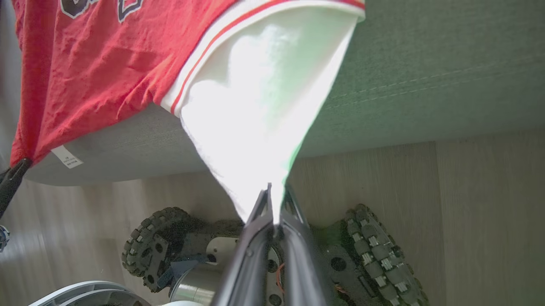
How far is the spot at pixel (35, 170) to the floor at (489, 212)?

79.0 cm

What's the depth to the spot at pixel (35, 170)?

36.1 cm

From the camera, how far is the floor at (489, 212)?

33.5 cm

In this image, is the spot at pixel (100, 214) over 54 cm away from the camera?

yep

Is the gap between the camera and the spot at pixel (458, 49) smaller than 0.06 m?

nope

